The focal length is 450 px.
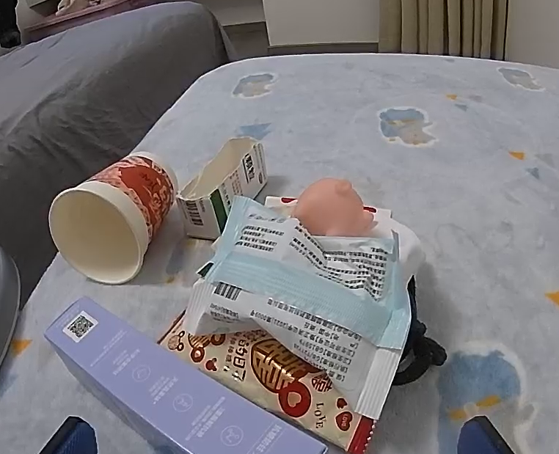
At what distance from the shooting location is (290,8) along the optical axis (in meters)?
1.904

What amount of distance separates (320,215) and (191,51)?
0.963 metres

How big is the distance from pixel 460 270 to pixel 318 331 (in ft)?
0.437

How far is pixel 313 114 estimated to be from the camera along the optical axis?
1.499ft

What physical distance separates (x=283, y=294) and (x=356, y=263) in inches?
1.30

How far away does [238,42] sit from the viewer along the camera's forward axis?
7.614 ft

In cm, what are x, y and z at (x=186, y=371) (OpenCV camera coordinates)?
(-3.8, 5.8, 17.5)

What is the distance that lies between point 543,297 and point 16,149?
642 millimetres

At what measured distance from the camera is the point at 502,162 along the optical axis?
353 millimetres

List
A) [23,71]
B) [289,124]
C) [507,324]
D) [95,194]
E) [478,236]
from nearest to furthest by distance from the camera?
[507,324] → [95,194] → [478,236] → [289,124] → [23,71]

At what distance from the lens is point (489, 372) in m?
0.203

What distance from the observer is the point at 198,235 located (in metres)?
0.310

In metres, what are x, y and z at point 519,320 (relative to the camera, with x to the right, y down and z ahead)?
(0.136, 0.048, 0.226)

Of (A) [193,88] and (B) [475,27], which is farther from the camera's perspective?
(B) [475,27]

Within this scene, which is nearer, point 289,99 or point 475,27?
point 289,99

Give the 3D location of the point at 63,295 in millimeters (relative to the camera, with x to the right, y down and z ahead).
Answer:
(-152, 43, 289)

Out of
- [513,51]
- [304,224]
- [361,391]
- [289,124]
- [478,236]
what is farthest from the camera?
[513,51]

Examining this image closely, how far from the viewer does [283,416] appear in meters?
0.189

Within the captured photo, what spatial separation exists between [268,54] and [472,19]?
37.22 inches

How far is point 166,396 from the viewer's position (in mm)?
166

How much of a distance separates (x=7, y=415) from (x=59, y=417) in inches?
1.57

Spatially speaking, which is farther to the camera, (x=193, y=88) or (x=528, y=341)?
(x=193, y=88)

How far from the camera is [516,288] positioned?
9.60 inches
